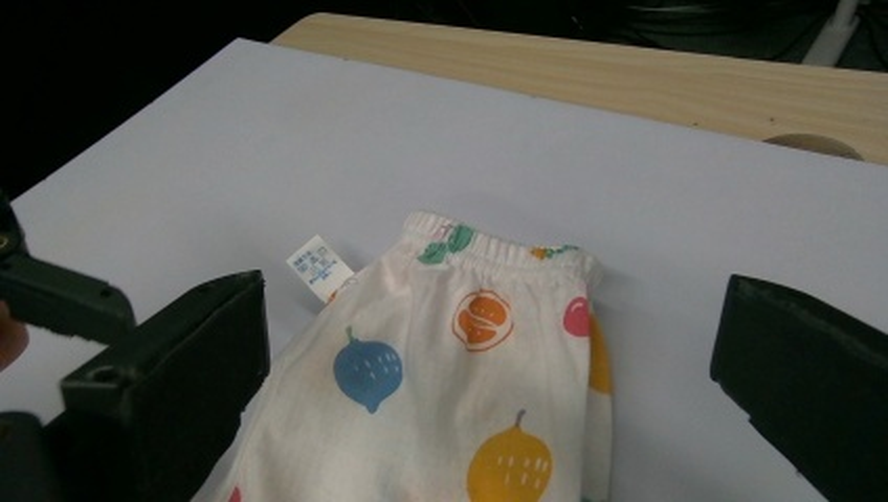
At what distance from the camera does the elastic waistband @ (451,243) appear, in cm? About 20.1 centimetres
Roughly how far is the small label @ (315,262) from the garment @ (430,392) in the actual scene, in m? About 0.092 metres
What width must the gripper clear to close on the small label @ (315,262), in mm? About 20 millimetres
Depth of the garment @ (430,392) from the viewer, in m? About 0.180 metres
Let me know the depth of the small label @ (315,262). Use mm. About 229 millimetres
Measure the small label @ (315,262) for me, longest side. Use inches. About 1.1 inches
